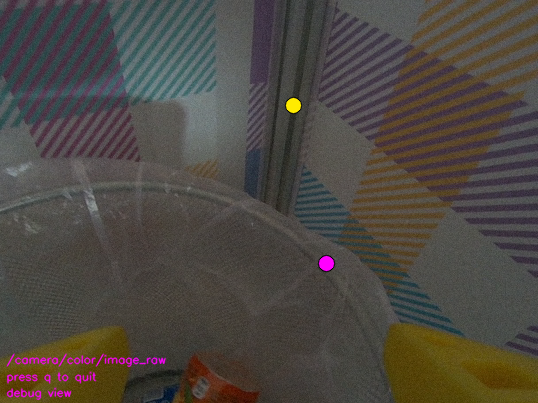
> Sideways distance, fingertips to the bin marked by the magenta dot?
Right: 37 millimeters
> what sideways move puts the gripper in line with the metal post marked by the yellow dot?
Right: 44 millimeters
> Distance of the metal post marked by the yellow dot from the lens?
376 millimeters
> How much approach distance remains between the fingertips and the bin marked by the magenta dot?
80 millimeters
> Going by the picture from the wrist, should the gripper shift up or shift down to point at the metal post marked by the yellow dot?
Up
